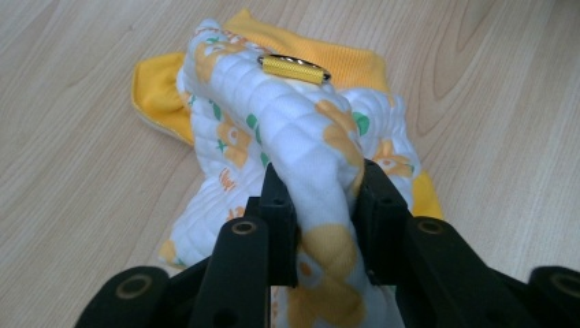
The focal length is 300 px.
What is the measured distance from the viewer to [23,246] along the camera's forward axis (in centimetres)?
17.9

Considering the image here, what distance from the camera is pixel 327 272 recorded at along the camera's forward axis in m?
0.078

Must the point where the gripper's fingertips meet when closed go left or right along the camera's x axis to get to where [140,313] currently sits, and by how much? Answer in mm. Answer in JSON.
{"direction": "left", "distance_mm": 35}

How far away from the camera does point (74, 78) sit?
0.662ft

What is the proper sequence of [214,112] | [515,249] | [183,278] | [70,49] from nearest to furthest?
1. [183,278]
2. [214,112]
3. [515,249]
4. [70,49]

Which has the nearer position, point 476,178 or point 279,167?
point 279,167

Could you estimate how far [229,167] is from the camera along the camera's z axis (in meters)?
0.142

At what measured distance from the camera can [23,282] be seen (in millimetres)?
175

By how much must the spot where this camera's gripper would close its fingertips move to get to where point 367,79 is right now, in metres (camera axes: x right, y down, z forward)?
(0.031, -0.052, 0.044)

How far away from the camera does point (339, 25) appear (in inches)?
8.02

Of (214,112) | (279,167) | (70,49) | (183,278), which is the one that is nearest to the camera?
(183,278)

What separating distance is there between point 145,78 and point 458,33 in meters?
0.207

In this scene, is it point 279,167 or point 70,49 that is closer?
point 279,167

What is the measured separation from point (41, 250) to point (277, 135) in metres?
0.182

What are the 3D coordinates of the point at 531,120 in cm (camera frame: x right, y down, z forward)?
(15.3, -2.7, 18.6)

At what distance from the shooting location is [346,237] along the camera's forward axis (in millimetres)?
79

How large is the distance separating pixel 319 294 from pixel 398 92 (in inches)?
5.99

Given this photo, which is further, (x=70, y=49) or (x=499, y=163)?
(x=70, y=49)

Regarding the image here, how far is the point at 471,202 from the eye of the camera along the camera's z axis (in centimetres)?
17.7

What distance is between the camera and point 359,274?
80mm

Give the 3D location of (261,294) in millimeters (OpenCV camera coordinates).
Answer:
(-5, 23, 52)

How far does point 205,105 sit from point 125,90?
0.093m

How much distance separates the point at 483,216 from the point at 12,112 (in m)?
0.309

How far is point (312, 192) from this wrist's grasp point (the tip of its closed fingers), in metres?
0.034

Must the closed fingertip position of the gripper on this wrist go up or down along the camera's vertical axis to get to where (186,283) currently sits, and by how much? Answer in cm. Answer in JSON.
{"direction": "down", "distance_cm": 1.9}

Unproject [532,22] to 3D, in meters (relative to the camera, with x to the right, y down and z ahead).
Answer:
(0.164, -0.096, 0.200)
